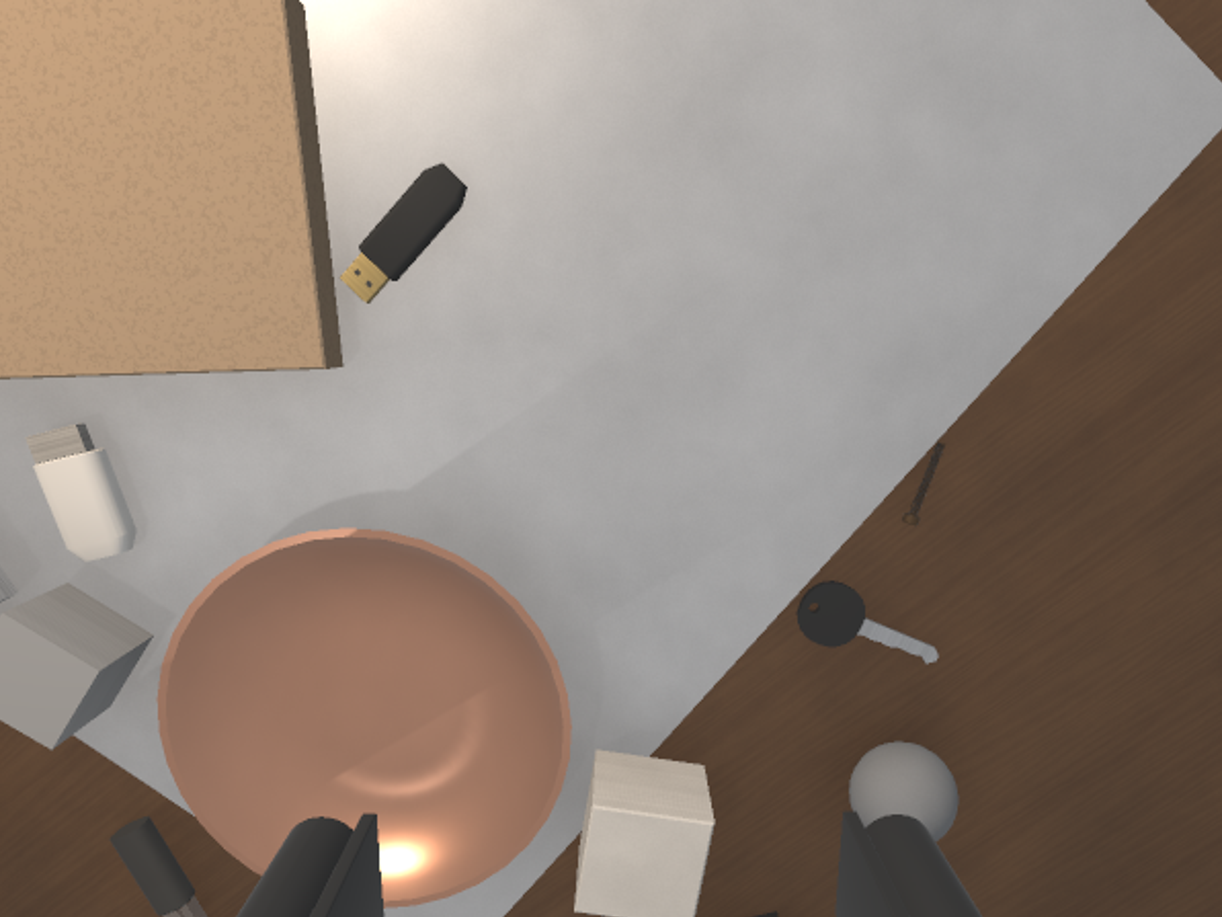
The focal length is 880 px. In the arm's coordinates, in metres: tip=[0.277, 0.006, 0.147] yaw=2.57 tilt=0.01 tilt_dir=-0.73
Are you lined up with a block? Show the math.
Block: pixel (644, 840)
Where the gripper would land: (619, 506)
Gap right in the image: about 0.009 m
Gap up in the image: about -0.112 m
Image right, in the arm's axes = (cos(yaw), sin(yaw)) = (cos(2.57), sin(2.57)) = (-0.841, 0.541)
Image up, in the arm's axes = (-sin(yaw), cos(yaw)) = (-0.541, -0.841)
Move = gap right * image right + gap up * image up = 0.009 * (-0.841, 0.541) + (-0.112) * (-0.541, -0.841) = (0.053, 0.099) m
New position = tip + move = (0.277, 0.006) + (0.053, 0.099) = (0.330, 0.105) m
Distance to move = sqrt(0.053^2 + 0.099^2) = 0.112 m
Lined up (within 0.02 m)? 0.112 >= 0.02, so no
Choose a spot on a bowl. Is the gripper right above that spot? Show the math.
Bowl: pixel (365, 708)
Where the gripper would land: (619, 506)
Gap right in the image: about -0.099 m
Gap up in the image: about -0.079 m
Image right, in the arm's axes = (cos(yaw), sin(yaw)) = (cos(2.57), sin(2.57)) = (-0.841, 0.541)
Image up, in the arm's axes = (-sin(yaw), cos(yaw)) = (-0.541, -0.841)
Move = gap right * image right + gap up * image up = -0.099 * (-0.841, 0.541) + (-0.079) * (-0.541, -0.841) = (0.126, 0.013) m
New position = tip + move = (0.277, 0.006) + (0.126, 0.013) = (0.403, 0.019) m
Distance to move = sqrt(0.126^2 + 0.013^2) = 0.127 m
Lined up (within 0.02 m)? 0.127 >= 0.02, so no
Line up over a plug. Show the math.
Plug: pixel (83, 493)
Where the gripper would land: (619, 506)
Gap right in the image: about -0.191 m
Gap up in the image: about 0.007 m
Image right, in the arm's axes = (cos(yaw), sin(yaw)) = (cos(2.57), sin(2.57)) = (-0.841, 0.541)
Image up, in the arm's axes = (-sin(yaw), cos(yaw)) = (-0.541, -0.841)
Move = gap right * image right + gap up * image up = -0.191 * (-0.841, 0.541) + 0.007 * (-0.541, -0.841) = (0.157, -0.109) m
New position = tip + move = (0.277, 0.006) + (0.157, -0.109) = (0.434, -0.103) m
Distance to move = sqrt(0.157^2 + (-0.109)^2) = 0.191 m
Lined up before moving (within 0.02 m)? 0.191 >= 0.02, so no
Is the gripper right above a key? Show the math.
Key: pixel (849, 620)
Where the gripper would land: (619, 506)
Gap right in the image: about 0.088 m
Gap up in the image: about -0.043 m
Image right, in the arm's axes = (cos(yaw), sin(yaw)) = (cos(2.57), sin(2.57)) = (-0.841, 0.541)
Image up, in the arm's axes = (-sin(yaw), cos(yaw)) = (-0.541, -0.841)
Move = gap right * image right + gap up * image up = 0.088 * (-0.841, 0.541) + (-0.043) * (-0.541, -0.841) = (-0.051, 0.084) m
New position = tip + move = (0.277, 0.006) + (-0.051, 0.084) = (0.226, 0.090) m
Distance to move = sqrt((-0.051)^2 + 0.084^2) = 0.098 m
Lined up (within 0.02 m)? 0.098 >= 0.02, so no
